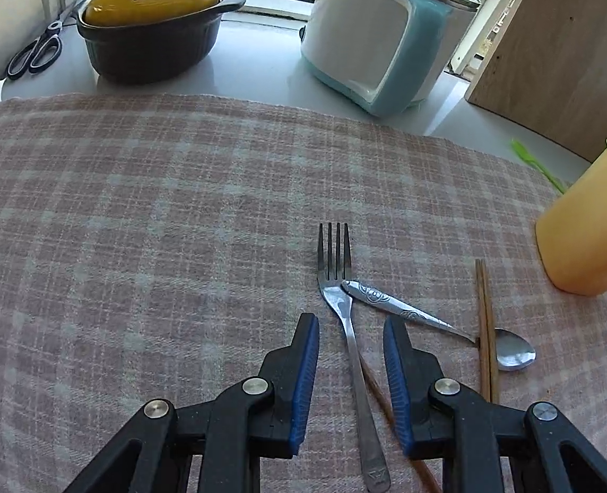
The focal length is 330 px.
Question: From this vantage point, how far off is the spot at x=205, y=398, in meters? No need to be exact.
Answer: The depth is 0.17 m.

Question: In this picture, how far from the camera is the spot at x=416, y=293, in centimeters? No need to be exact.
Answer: Approximately 22 cm.

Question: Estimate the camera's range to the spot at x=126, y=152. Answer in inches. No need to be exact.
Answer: Its depth is about 9 in.

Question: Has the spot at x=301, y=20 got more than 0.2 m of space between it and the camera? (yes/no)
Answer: Yes.

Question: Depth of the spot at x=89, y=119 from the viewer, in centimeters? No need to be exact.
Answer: Roughly 24 cm.

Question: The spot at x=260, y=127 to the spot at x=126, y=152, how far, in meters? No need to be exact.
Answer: I get 0.12 m.

